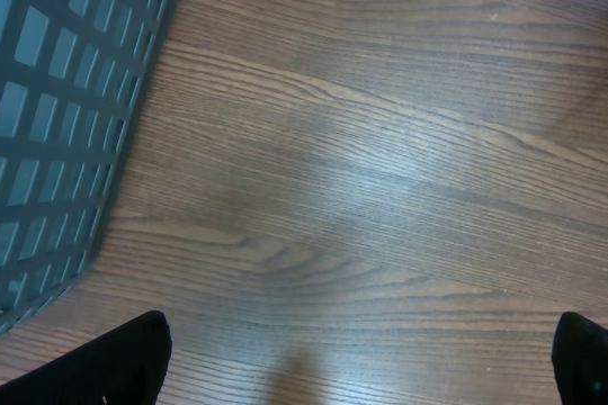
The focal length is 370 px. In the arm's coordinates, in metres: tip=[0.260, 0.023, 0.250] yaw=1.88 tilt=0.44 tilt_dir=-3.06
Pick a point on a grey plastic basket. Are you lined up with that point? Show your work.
Grey plastic basket: at (78, 46)
Going straight down, the gripper lands at: (326, 231)
Offset right in the image ≈ -0.143 m
Offset up in the image ≈ 0.118 m
Image right, in the arm's axes = (cos(yaw), sin(yaw)) = (cos(1.88), sin(1.88)) = (-0.304, 0.953)
Image up, in the arm's axes = (-sin(yaw), cos(yaw)) = (-0.953, -0.304)
Move = offset right * image right + offset up * image up = -0.143 * (-0.304, 0.953) + 0.118 * (-0.953, -0.304) = (-0.069, -0.172) m
Target = tip + move = (0.260, 0.023) + (-0.069, -0.172) = (0.191, -0.149) m
Length of the move = sqrt((-0.069)^2 + (-0.172)^2) = 0.185 m
Lined up (within 0.02 m)? 0.185 >= 0.02, so no
